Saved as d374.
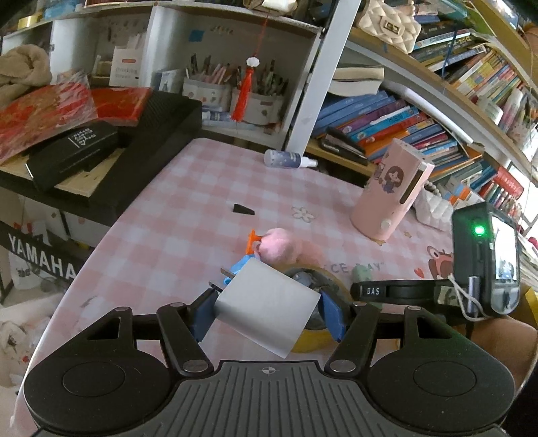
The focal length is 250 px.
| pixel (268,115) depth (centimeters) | 62 |
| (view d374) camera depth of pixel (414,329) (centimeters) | 7 |
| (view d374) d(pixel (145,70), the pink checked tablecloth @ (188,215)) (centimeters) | 46 |
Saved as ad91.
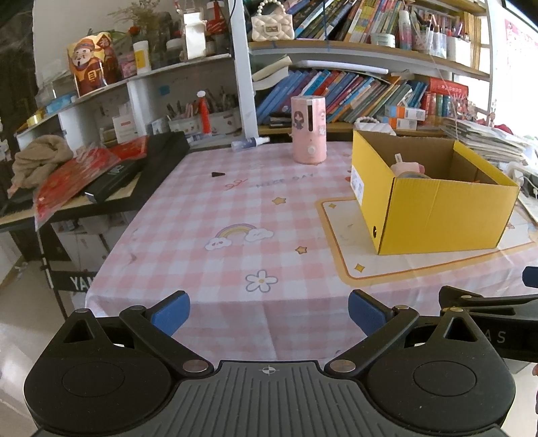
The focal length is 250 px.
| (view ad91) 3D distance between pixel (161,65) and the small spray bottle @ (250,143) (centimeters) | 46 |
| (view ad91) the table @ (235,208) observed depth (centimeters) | 45 |
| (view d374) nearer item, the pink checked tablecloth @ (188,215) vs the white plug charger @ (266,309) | white plug charger |
